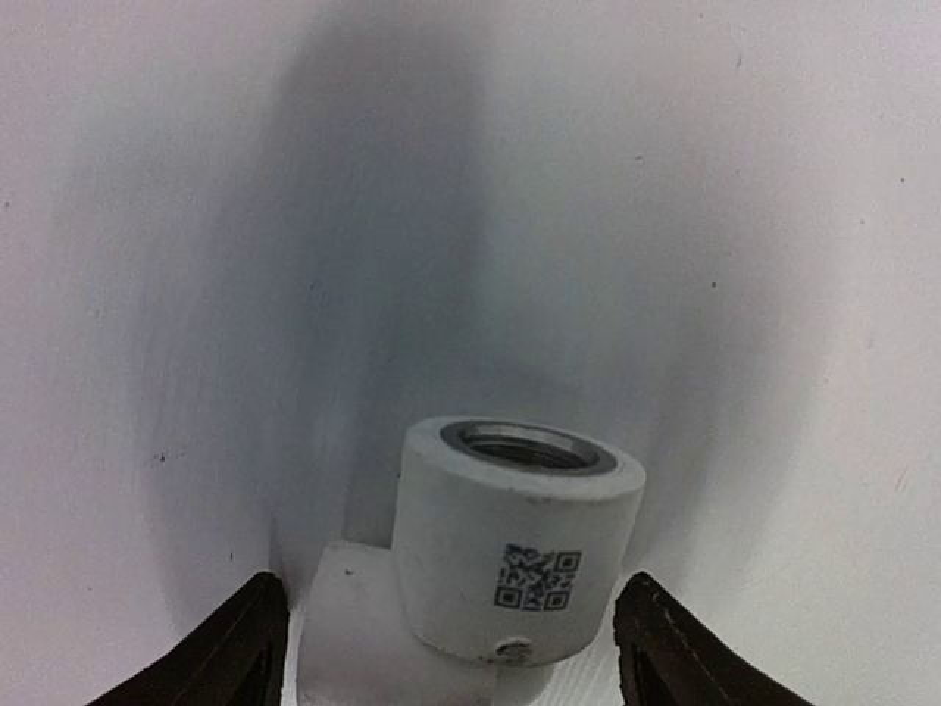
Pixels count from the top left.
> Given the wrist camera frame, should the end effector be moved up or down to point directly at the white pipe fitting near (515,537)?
up
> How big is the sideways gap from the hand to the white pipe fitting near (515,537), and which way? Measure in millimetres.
right 7mm
